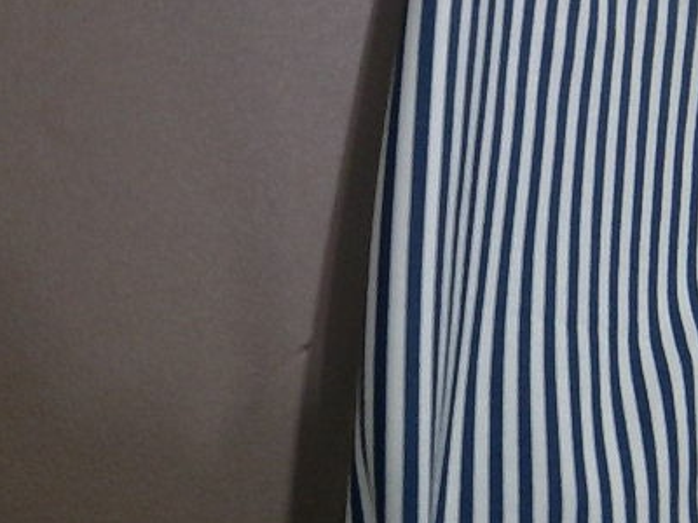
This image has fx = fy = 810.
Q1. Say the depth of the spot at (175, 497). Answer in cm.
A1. 14.6

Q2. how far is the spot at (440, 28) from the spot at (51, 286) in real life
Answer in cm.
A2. 9.5

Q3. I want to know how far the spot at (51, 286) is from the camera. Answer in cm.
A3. 14.1

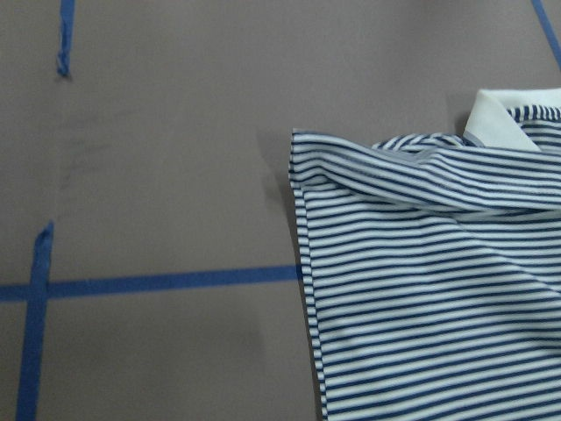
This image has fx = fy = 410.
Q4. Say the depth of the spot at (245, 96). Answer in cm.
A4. 31.0

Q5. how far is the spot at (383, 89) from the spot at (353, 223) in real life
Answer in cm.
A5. 11.9

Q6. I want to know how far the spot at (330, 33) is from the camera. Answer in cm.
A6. 34.1

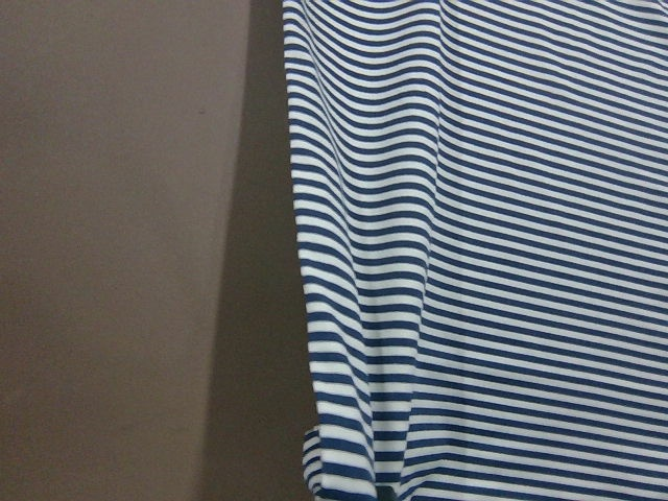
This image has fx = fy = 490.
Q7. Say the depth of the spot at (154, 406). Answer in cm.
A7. 19.7

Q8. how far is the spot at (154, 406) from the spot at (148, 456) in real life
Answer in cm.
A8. 1.9

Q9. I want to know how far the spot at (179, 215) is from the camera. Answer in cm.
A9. 21.0

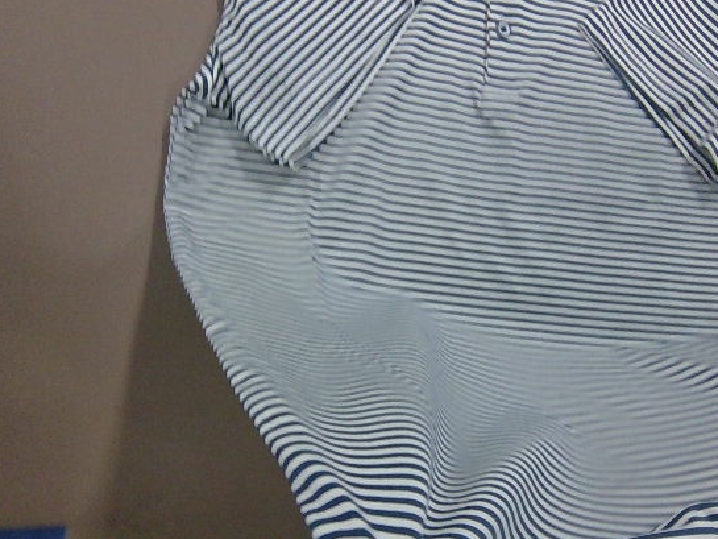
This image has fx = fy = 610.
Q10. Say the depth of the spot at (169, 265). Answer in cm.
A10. 38.5

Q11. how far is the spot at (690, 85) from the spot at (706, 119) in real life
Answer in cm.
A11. 3.0

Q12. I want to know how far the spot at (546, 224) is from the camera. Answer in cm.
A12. 45.2

